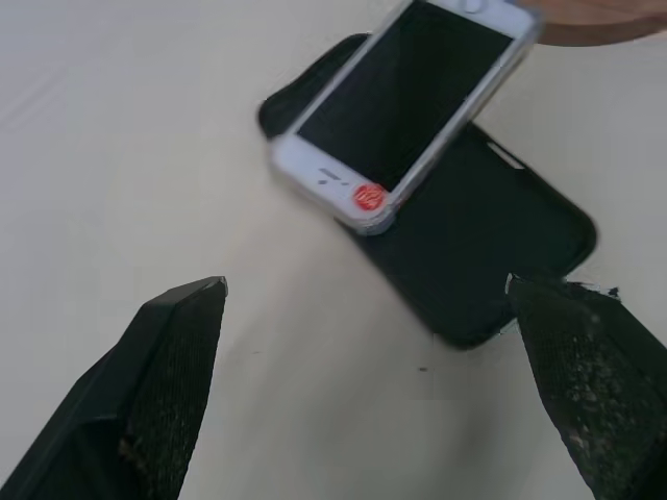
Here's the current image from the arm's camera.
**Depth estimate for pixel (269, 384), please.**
Roughly 14.9cm.

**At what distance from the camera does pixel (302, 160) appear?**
Estimated at 16.7cm.

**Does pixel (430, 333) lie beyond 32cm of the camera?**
nope

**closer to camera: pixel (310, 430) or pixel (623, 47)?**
pixel (310, 430)

